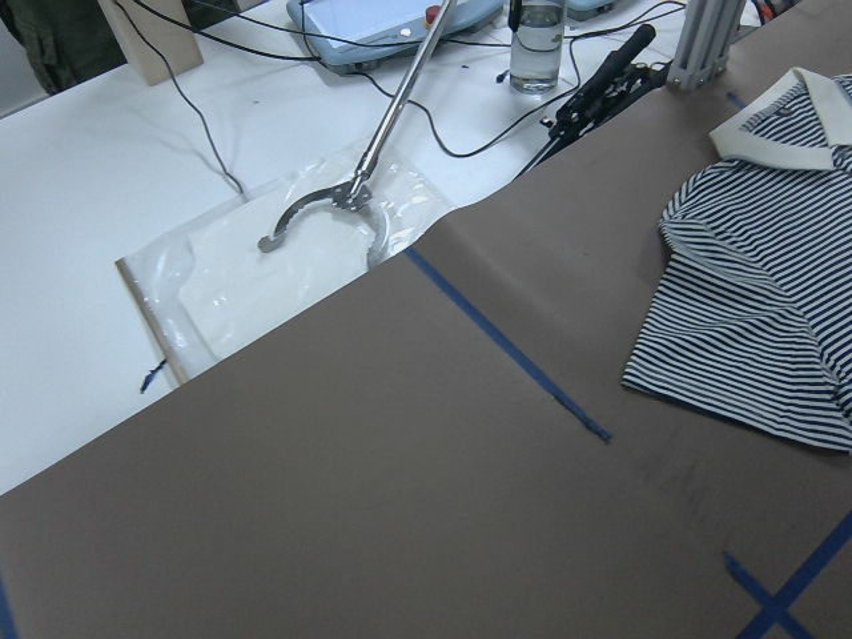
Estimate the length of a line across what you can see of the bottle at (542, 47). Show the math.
Real size ≈ 6.6 cm
Edges: (511, 47), (561, 47)
Size in the image = 561 − 511 = 50 px
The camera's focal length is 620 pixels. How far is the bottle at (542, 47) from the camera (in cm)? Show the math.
Depth = focal length × real size / size in the image = 620 × 6.6 / 50 = 81.8 cm
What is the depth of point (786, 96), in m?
0.66
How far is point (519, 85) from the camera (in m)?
0.88
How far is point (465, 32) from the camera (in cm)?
97.4
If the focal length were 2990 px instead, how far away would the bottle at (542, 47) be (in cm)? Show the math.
Depth = focal length × real size / size in the image = 2990 × 6.6 / 50 = 394.7 cm
